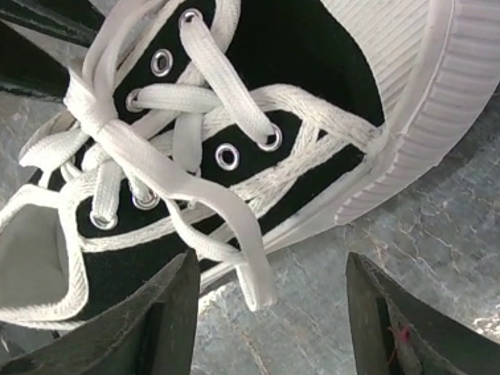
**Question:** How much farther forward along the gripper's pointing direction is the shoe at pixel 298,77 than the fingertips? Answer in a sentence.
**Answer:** It's 0.042 m.

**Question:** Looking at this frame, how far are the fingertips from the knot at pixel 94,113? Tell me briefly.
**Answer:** 0.071 m away.

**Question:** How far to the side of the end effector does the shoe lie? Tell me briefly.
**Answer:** Just about 0.008 m right.

